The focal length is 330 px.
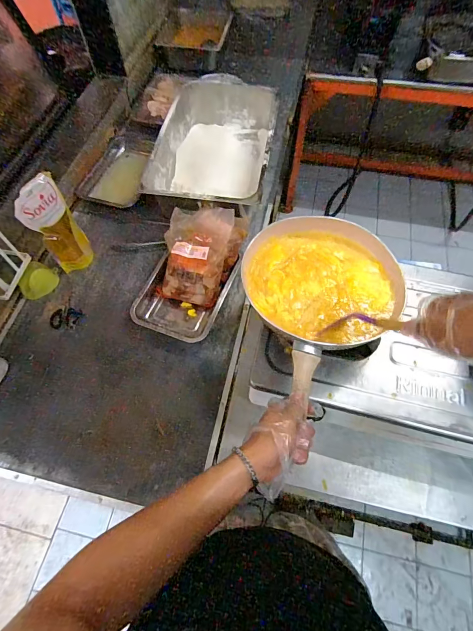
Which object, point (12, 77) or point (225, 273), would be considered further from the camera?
point (12, 77)

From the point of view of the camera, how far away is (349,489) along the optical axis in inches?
26.80

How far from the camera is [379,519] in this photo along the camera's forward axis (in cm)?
131.2

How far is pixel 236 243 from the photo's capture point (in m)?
0.863

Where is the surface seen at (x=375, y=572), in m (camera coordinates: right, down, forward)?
(0.524, 0.970, 1.257)

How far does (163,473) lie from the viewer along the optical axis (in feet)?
2.278

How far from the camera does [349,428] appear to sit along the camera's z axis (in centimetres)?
71.8

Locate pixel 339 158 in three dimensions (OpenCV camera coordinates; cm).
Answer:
(58.2, -88.3, 188.2)

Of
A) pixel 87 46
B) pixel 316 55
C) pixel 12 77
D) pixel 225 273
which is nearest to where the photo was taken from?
pixel 225 273

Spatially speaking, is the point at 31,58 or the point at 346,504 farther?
the point at 346,504

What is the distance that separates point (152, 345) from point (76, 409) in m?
0.217

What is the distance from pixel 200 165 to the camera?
3.689ft

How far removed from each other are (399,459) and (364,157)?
5.694 ft

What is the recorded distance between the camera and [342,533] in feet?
4.191

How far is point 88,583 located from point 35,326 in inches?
26.41

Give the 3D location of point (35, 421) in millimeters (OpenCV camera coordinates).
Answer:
(-441, 232, 730)

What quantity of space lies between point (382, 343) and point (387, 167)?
1633mm

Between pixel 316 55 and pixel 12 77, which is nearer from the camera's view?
pixel 12 77

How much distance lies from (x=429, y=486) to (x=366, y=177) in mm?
1770

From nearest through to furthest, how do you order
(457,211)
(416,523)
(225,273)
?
(225,273) → (416,523) → (457,211)

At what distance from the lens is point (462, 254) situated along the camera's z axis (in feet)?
6.386

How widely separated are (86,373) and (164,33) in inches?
56.60

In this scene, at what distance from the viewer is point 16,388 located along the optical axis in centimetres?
76.2
